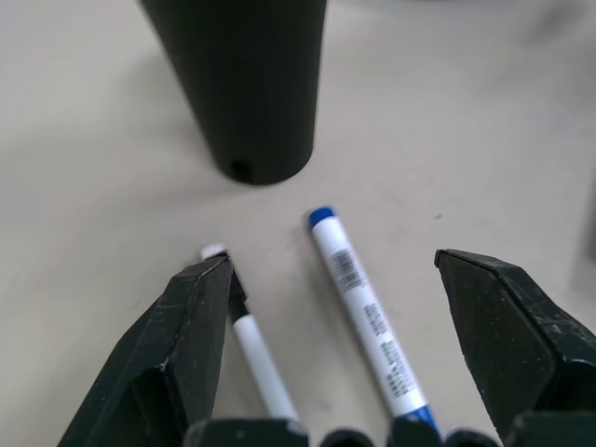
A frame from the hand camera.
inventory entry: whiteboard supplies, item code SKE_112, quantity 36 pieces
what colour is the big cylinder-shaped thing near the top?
black
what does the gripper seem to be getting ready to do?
probably pick up a marker
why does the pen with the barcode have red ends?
it doesn't, its ends are blue
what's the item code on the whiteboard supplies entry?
the item code is SKE_112.
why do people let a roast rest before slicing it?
resting helps the meat hold on to its juices when it's cut.
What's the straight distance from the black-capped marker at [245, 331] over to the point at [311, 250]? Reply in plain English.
2.0 inches or so.
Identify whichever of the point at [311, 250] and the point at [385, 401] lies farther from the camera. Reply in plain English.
I'd go with the point at [311, 250].
